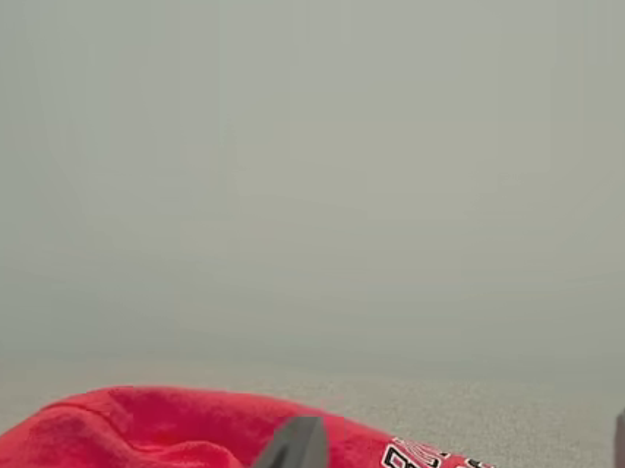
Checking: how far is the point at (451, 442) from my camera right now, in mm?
390 mm
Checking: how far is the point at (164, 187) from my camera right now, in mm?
875 mm
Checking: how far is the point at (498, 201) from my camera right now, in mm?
740 mm
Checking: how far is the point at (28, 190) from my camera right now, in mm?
943 mm
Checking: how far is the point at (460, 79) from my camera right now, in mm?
727 mm
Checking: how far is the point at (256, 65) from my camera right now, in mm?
799 mm
